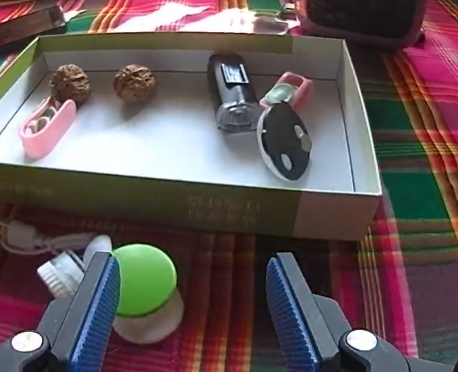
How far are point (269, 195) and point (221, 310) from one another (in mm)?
55

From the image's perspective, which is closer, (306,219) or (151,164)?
(306,219)

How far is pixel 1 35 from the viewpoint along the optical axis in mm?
350

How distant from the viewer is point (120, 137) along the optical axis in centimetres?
25.2

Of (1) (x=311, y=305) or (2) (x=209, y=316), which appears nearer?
(1) (x=311, y=305)

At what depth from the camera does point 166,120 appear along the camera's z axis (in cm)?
26.1

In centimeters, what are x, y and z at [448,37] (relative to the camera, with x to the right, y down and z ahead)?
(23.5, -15.1, 36.2)

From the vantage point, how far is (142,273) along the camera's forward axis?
15.4cm

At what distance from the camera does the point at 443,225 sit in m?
0.203

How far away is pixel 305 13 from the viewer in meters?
0.322

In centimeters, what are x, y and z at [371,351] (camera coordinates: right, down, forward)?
(3.1, 3.5, 7.7)

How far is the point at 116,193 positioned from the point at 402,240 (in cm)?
14.7

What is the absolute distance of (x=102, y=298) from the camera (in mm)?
96

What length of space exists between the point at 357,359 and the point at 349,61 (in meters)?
0.218

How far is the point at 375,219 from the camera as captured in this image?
0.207m

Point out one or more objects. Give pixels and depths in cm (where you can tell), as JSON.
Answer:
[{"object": "white USB cable", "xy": [34, 237]}, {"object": "shallow green-and-white box", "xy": [126, 201], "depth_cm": 19.3}, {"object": "green-topped white knob", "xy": [143, 290], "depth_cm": 15.0}, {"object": "black cylinder", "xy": [231, 92], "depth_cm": 24.7}]

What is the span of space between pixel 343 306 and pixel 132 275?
3.73 inches

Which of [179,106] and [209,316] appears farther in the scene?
[179,106]
